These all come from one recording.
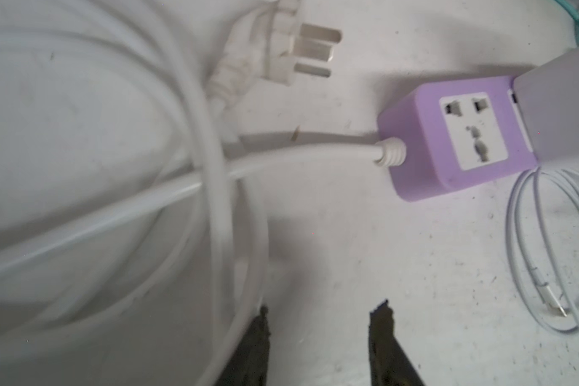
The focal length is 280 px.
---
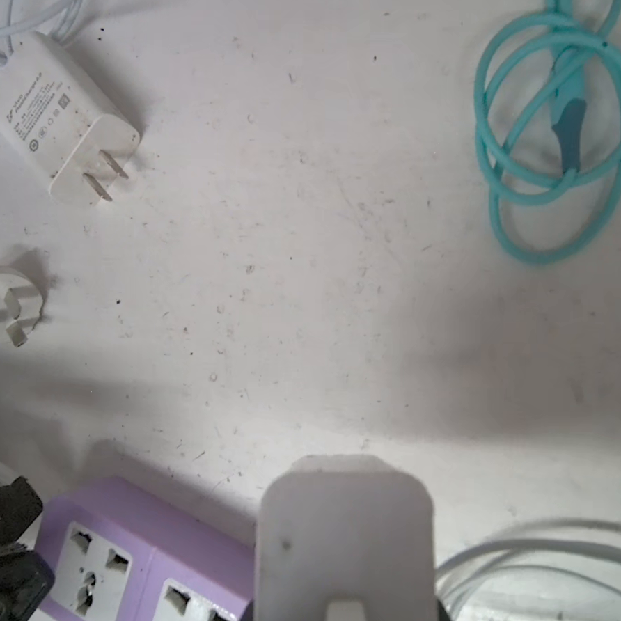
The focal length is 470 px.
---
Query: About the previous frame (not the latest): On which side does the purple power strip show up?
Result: right
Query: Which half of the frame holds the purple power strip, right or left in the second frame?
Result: left
